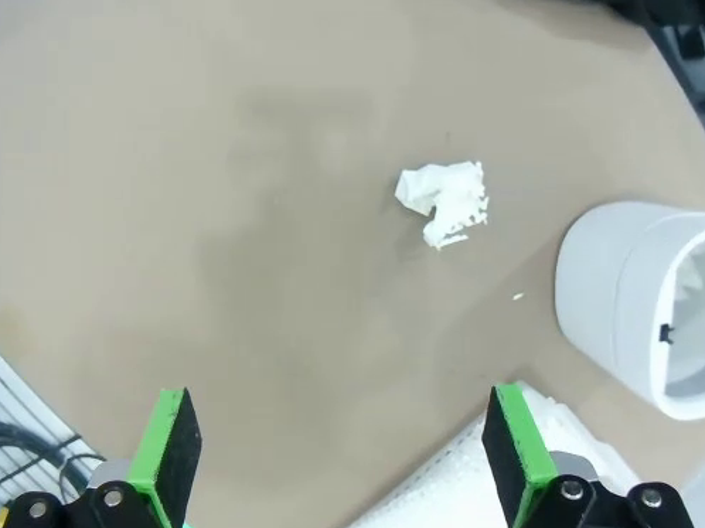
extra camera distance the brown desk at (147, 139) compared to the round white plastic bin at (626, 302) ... 5 centimetres.
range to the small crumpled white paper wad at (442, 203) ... 37 centimetres.
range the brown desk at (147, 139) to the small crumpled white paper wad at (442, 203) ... 22 centimetres.
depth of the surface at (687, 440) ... 45 centimetres.
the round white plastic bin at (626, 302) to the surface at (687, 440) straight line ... 29 centimetres.
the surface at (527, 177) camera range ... 38 centimetres.
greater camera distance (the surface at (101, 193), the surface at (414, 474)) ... The surface at (414, 474).
